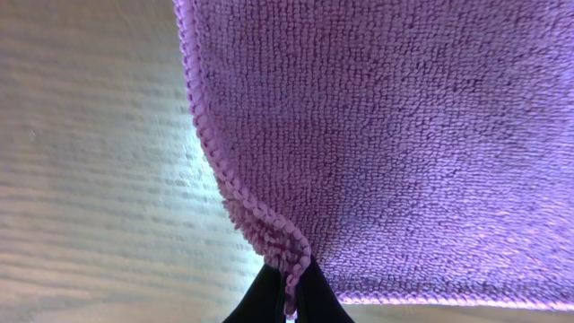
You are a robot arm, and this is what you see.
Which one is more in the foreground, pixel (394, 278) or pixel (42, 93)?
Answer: pixel (42, 93)
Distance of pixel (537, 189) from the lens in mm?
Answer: 99
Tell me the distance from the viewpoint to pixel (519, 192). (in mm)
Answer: 99
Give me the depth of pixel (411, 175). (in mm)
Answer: 97
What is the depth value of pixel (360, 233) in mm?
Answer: 105
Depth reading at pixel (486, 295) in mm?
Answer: 114
